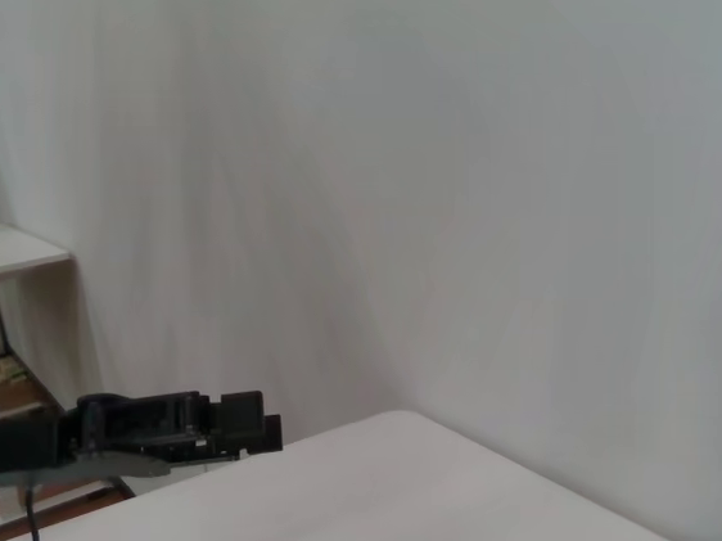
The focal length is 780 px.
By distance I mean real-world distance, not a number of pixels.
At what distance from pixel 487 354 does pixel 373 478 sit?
5.60 inches

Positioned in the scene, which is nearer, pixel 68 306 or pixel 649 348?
pixel 649 348

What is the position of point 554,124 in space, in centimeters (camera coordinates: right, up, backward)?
(13.8, 10.4, -55.7)

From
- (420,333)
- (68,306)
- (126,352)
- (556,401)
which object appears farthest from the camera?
(68,306)

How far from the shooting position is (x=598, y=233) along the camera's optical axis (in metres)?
0.545

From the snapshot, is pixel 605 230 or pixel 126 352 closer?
pixel 605 230

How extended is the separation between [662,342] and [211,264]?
680 mm

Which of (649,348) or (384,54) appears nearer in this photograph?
(649,348)

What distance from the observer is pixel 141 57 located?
1.102 metres

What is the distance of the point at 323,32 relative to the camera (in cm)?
76.0

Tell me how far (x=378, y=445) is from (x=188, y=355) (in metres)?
0.565

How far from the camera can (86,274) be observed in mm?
1511

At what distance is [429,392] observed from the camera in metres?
0.737

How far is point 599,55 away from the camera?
51.6 cm

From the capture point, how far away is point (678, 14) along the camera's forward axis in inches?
18.40

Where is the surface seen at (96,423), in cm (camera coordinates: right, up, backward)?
(-10.8, -6.3, -32.0)

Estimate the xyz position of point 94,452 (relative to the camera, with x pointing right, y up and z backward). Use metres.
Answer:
(-0.109, -0.075, -0.320)

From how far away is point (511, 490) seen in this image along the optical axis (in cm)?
61.1

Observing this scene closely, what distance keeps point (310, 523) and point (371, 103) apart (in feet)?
1.227

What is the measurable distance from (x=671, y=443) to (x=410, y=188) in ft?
1.003

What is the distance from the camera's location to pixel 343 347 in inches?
33.15

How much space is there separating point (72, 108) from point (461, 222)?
3.124ft

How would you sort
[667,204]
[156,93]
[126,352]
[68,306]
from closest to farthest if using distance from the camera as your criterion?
[667,204] < [156,93] < [126,352] < [68,306]
